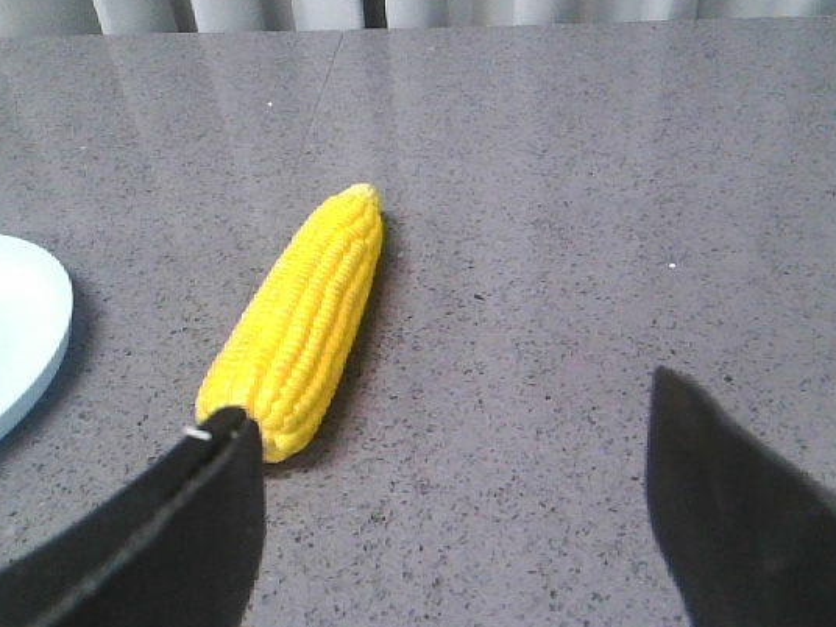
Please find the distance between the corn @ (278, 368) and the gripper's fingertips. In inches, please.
7.9
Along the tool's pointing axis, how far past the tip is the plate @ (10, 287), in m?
0.277
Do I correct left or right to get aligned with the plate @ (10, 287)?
left
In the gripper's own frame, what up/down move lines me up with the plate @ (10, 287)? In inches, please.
3.7 down
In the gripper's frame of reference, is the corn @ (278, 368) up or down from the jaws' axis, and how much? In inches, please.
3.2 down
